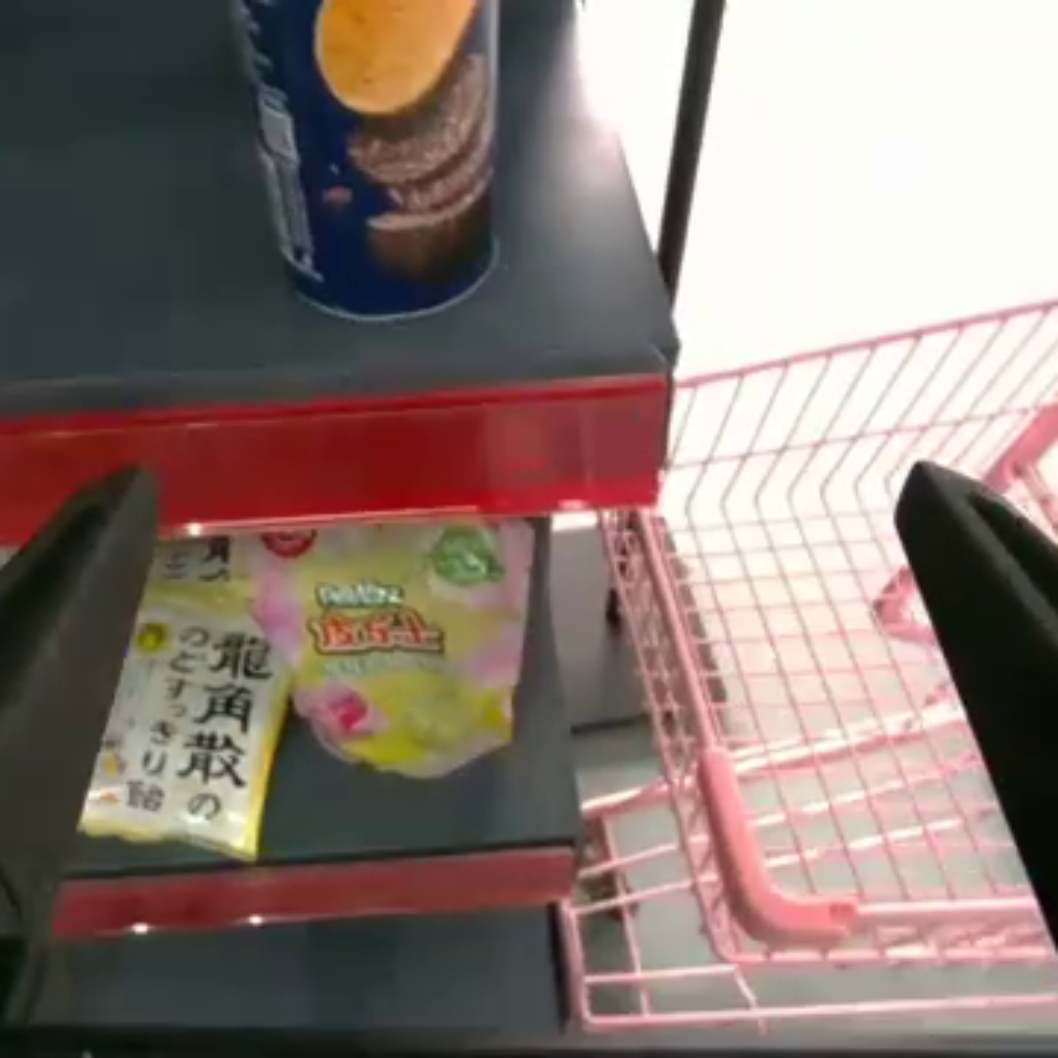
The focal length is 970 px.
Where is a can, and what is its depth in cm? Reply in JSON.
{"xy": [371, 69], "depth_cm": 21.6}
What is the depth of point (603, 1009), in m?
0.942
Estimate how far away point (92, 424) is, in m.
0.266
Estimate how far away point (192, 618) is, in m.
0.685
